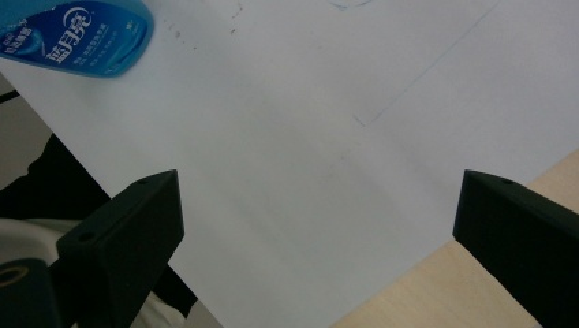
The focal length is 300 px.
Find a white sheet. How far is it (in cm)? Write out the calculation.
Location: (307, 137)
Endpoints: (82, 163), (553, 163)
Size in the image = 553 - 82 = 471 px
Actual size ≈ 52.1 cm
Depth = focal length · actual size / size in the image = 300 · 52.1 / 471 = 33.2 cm
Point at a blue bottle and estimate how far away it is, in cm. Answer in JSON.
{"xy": [82, 37], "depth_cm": 26.1}
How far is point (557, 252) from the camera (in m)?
0.06
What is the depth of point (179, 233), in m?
0.09
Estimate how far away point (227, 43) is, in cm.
32.0
